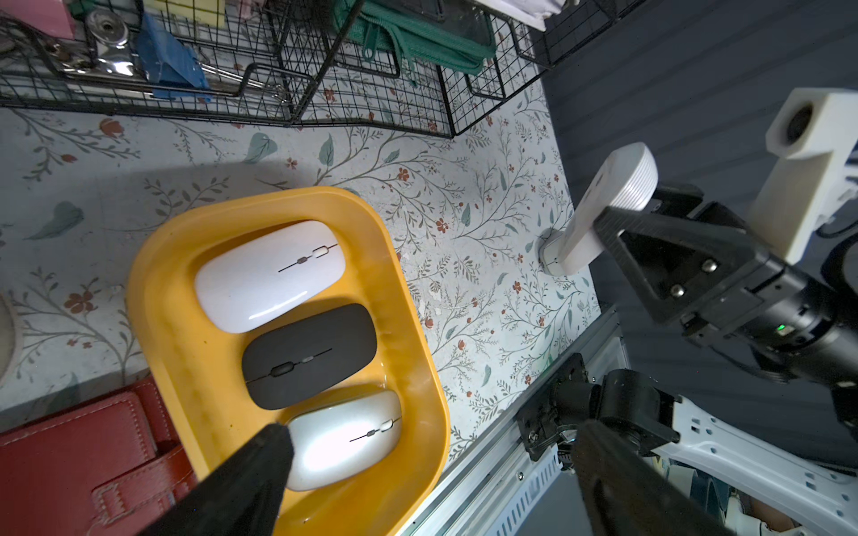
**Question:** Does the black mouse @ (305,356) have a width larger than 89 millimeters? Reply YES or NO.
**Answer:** NO

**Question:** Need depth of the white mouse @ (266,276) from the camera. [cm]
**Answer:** 22.3 centimeters, roughly.

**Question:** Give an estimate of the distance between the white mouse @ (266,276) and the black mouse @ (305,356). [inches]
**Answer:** That's roughly 2.5 inches.

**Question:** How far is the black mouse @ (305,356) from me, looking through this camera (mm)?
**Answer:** About 232 millimeters from the camera.

